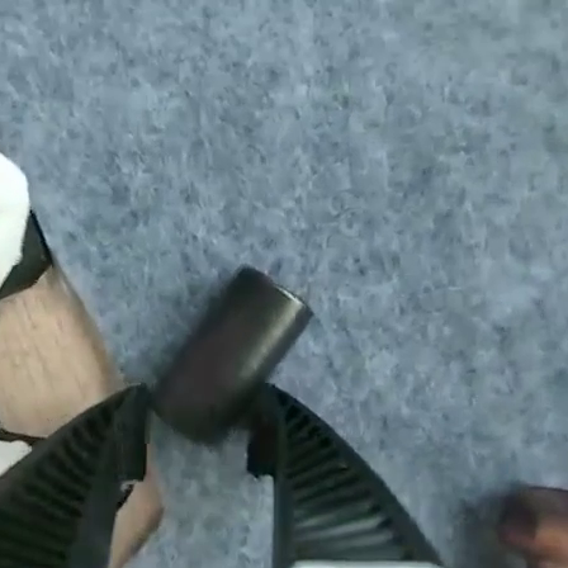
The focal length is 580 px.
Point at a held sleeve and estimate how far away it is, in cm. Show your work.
Pixel: (230, 350)
Opposite edges: (177, 431), (279, 285)
Apparent size = √((279 − 177)² + (431 − 285)²) = 178 px
Physical size ≈ 3.8 cm
Distance = focal length × physical size ÷ apparent size = 580 × 3.8 ÷ 178 = 12.4 cm
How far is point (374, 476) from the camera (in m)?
0.097
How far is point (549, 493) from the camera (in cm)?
12.1
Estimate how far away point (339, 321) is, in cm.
13.0
